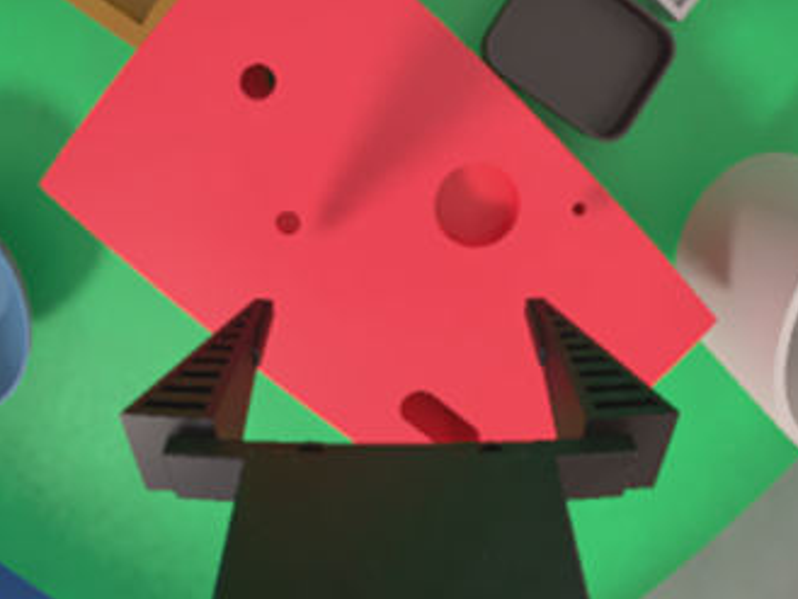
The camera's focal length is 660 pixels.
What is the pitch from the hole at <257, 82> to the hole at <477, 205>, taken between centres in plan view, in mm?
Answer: 75
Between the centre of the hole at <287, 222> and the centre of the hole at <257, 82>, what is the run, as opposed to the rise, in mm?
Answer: 43
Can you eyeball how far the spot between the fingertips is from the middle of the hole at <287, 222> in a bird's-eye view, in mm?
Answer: 37
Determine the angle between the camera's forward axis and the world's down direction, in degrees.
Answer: 22
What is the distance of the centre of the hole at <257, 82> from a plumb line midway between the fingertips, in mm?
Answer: 73
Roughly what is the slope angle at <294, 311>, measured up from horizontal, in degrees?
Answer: 0
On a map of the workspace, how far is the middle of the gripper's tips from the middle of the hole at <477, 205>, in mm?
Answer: 34
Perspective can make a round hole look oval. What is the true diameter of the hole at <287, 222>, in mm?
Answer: 8
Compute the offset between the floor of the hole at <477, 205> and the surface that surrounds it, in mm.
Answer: 11
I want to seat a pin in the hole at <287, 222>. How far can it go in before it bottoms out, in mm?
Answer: 6
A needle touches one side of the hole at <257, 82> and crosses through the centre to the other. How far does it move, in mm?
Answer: 11
